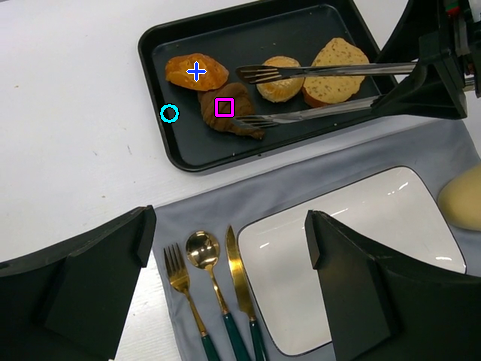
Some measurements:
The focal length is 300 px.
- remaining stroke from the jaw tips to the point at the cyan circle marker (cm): 26
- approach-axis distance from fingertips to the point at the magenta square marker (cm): 23
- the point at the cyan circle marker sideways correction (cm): left: 10
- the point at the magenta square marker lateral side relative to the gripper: left
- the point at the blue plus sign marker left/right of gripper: left
